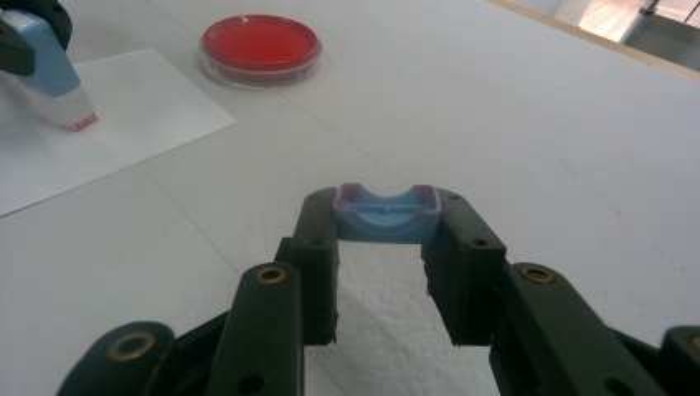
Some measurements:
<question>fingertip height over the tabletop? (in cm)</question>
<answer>4.0</answer>
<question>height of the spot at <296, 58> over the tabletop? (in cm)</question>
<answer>1.5</answer>
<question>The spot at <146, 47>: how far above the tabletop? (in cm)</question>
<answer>0.0</answer>
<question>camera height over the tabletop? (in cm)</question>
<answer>12.6</answer>
